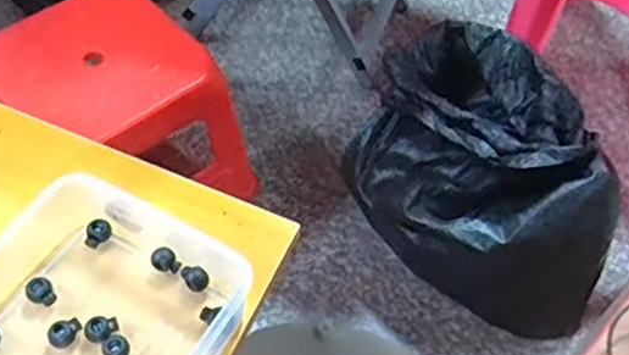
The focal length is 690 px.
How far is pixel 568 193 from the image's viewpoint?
0.86m

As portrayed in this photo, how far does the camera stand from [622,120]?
4.002ft

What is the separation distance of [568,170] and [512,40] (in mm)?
257

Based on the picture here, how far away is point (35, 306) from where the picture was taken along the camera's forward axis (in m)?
0.43

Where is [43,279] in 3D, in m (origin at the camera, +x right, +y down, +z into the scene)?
(-0.168, 0.063, 0.435)

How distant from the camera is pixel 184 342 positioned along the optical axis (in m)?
0.43

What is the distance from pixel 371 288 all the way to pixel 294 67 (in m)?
0.46

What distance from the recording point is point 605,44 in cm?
136.4

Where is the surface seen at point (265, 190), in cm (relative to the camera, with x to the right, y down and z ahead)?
(-7.9, 2.1, 111.2)

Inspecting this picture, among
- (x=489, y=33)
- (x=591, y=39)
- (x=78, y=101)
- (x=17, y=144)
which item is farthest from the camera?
(x=591, y=39)

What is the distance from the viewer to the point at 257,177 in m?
1.13

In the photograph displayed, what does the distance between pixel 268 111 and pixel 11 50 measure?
0.45 m

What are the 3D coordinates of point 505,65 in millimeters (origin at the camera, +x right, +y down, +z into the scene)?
(281, -165, 1016)

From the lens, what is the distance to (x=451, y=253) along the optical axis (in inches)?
35.82

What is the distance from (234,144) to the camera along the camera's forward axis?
1.01 metres

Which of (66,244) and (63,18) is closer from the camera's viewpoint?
(66,244)

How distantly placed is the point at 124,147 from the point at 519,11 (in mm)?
656

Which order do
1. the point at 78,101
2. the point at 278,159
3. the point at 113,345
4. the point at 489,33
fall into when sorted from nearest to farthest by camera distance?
the point at 113,345 → the point at 78,101 → the point at 489,33 → the point at 278,159

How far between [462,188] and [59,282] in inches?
23.28

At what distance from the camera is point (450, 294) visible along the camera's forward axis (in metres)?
0.98

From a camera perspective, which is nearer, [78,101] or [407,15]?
[78,101]

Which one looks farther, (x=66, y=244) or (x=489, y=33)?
(x=489, y=33)

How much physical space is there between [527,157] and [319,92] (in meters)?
0.47
